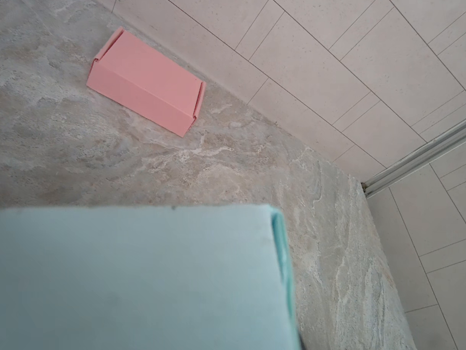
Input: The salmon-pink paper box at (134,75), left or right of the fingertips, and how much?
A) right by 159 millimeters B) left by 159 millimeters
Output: B
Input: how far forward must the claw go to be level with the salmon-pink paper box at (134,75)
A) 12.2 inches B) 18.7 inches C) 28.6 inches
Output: A
